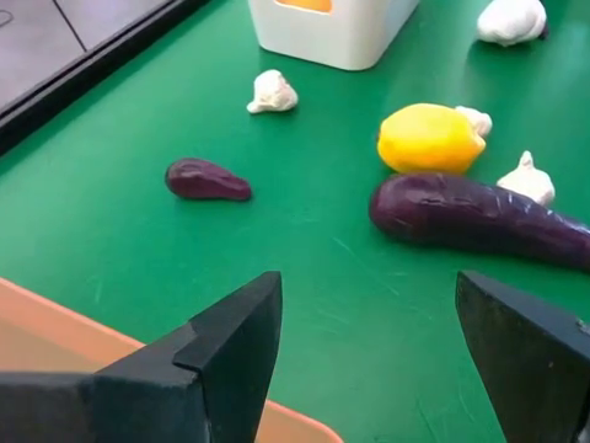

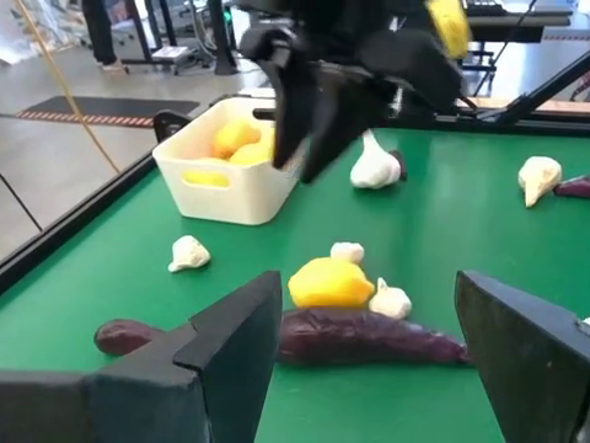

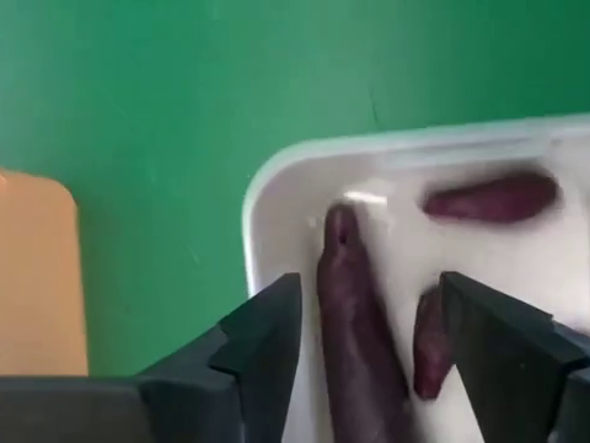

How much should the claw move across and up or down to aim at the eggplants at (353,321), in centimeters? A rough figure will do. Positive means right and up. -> [0, -4]
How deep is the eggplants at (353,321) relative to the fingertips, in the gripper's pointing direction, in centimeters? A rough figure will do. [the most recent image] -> 6
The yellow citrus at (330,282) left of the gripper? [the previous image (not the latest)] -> yes
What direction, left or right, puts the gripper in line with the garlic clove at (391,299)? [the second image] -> right
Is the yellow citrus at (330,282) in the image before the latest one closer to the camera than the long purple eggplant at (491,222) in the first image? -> no
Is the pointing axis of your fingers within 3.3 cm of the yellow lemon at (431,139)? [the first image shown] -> no
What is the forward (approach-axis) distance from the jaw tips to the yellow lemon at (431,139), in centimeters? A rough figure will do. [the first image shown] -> 17
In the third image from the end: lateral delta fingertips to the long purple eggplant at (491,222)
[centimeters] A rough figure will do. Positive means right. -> 8
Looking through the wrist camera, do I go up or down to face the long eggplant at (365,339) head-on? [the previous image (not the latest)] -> down
